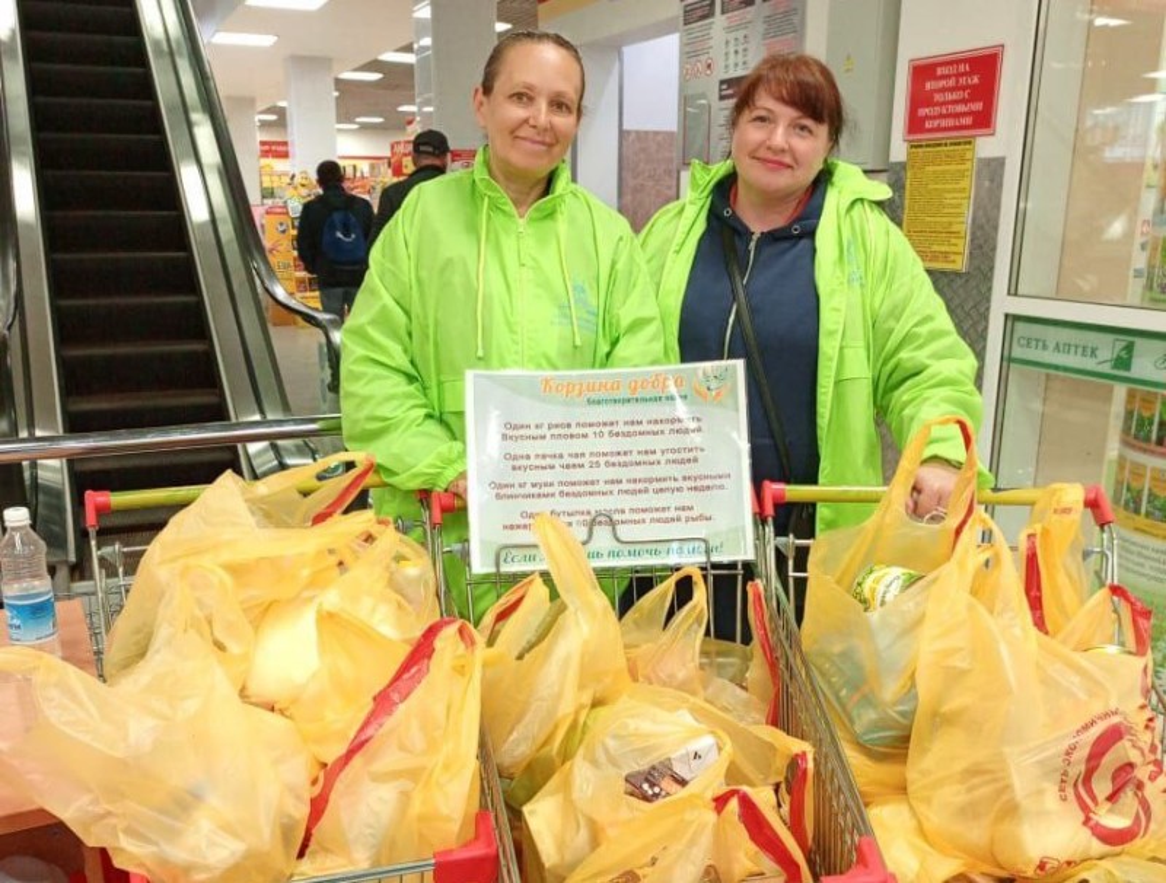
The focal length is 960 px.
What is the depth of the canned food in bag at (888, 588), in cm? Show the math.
Edges: (863, 609), (916, 571)
Actual span ≈ 9.2 cm
Span in pixels = √((916 − 863)² + (609 − 571)²) = 65 px
Depth = focal length × actual span / span in pixels = 960 × 9.2 / 65 = 135.9 cm
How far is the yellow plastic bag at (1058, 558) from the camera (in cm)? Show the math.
Edges: (1052, 484), (1058, 634)
Actual span ≈ 22.8 cm
Span in pixels = √((1058 − 1052)² + (634 − 484)²) = 150 px
Depth = focal length × actual span / span in pixels = 960 × 22.8 / 150 = 145.9 cm
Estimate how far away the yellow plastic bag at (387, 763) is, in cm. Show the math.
Edges: (438, 620), (380, 867)
Actual span ≈ 28.8 cm
Span in pixels = √((438 − 380)² + (867 − 620)²) = 254 px
Depth = focal length × actual span / span in pixels = 960 × 28.8 / 254 = 108.9 cm
